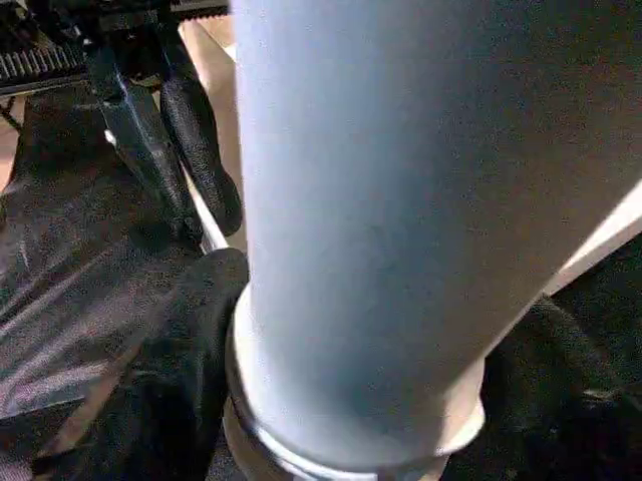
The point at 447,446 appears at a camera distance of 7.8 centimeters.
